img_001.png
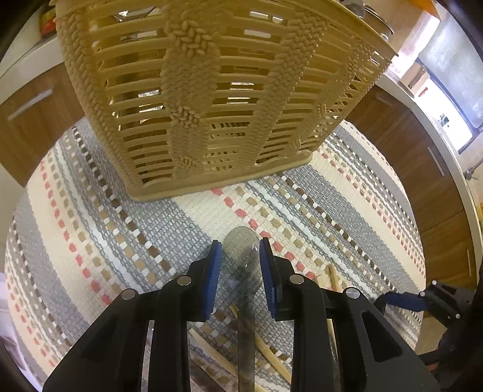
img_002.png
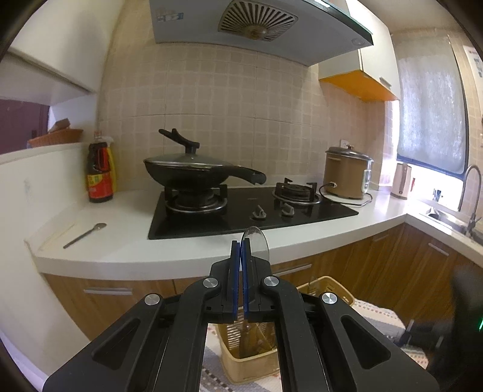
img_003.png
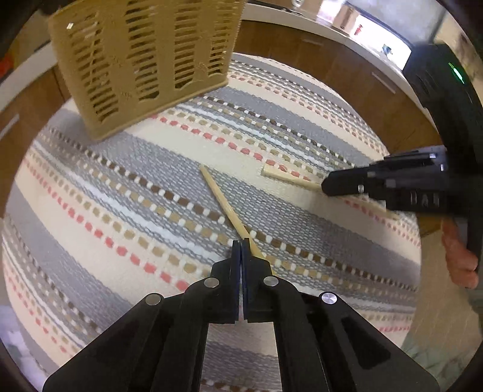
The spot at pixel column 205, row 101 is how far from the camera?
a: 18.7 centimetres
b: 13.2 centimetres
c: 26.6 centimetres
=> a: 18.7 centimetres
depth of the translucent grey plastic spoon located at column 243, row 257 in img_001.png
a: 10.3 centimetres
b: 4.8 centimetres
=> a: 10.3 centimetres
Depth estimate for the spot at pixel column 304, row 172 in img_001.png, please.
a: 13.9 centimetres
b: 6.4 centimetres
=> a: 13.9 centimetres
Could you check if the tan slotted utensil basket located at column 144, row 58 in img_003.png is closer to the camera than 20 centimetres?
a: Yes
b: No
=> a: Yes
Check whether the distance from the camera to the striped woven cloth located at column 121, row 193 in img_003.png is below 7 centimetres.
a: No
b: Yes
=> a: No
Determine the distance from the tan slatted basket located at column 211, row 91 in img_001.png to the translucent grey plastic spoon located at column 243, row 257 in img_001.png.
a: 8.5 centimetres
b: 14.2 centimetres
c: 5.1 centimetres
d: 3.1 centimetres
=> a: 8.5 centimetres
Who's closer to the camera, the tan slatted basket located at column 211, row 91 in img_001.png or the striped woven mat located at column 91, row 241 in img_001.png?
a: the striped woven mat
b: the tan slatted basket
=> b: the tan slatted basket
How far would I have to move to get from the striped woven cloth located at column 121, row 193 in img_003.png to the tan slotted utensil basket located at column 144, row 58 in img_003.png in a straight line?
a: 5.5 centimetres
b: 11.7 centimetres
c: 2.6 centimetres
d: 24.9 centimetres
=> b: 11.7 centimetres
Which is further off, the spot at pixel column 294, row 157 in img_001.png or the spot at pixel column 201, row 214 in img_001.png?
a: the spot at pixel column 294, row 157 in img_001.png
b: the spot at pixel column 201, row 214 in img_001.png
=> a: the spot at pixel column 294, row 157 in img_001.png
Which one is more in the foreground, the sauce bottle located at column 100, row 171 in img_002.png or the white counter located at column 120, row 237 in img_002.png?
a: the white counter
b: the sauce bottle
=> a: the white counter
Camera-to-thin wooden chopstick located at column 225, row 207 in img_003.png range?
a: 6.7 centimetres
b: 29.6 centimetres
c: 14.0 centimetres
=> c: 14.0 centimetres
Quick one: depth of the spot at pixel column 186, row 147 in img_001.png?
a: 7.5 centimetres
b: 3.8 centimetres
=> a: 7.5 centimetres
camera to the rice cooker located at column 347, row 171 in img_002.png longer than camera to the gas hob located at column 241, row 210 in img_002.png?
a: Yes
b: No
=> a: Yes
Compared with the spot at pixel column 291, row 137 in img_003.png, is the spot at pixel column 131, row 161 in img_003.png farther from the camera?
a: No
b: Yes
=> a: No
